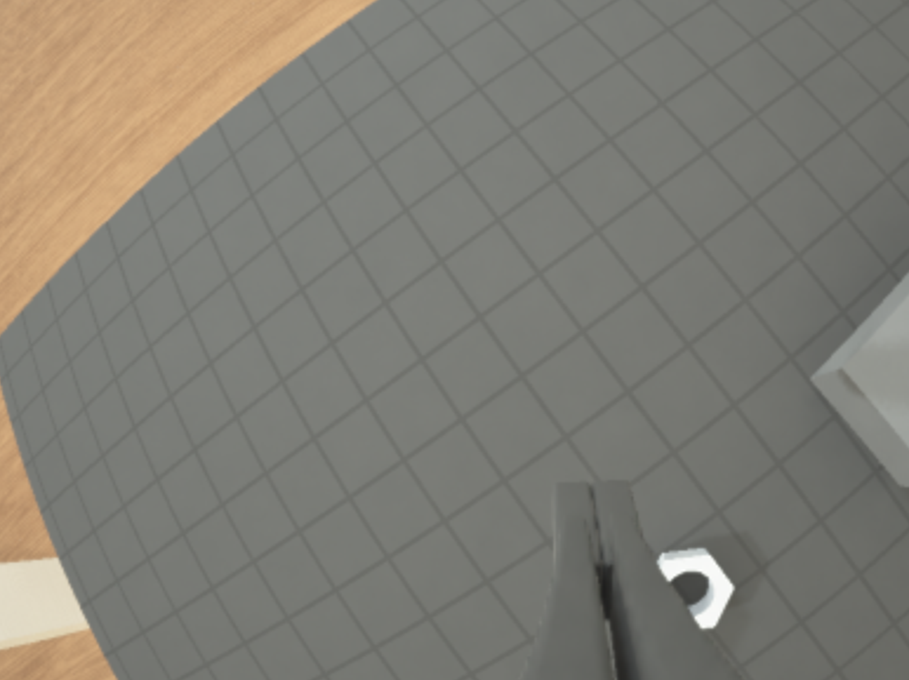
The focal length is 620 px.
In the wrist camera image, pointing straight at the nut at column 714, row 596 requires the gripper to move down.
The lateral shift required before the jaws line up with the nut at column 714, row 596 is 4.9 centimetres to the right.
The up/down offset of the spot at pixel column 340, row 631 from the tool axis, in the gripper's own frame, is 11.1 centimetres down.
